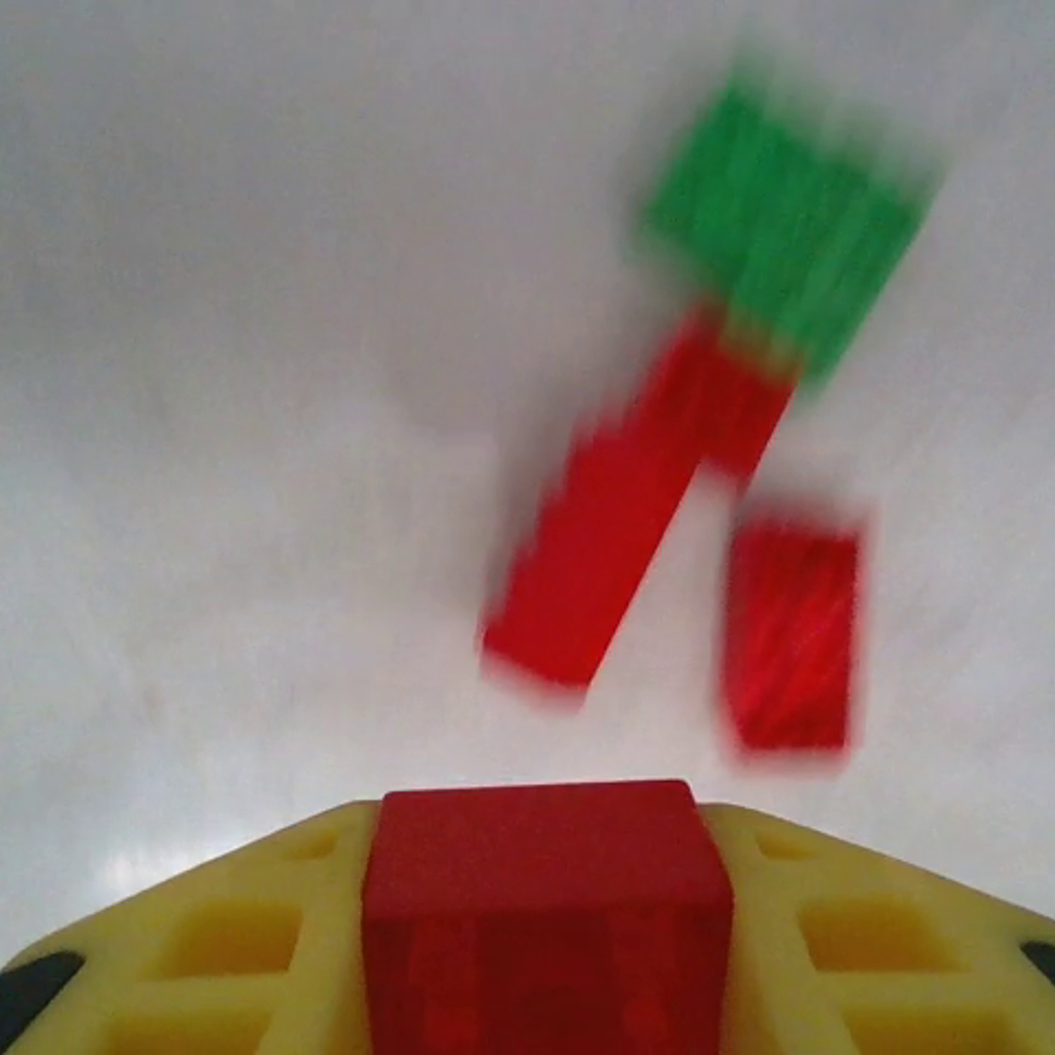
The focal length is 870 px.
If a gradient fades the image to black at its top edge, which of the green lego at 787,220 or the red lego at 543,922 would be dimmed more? the green lego
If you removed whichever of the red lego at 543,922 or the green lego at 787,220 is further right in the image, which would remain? the red lego
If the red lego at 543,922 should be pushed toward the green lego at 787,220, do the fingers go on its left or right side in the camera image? left
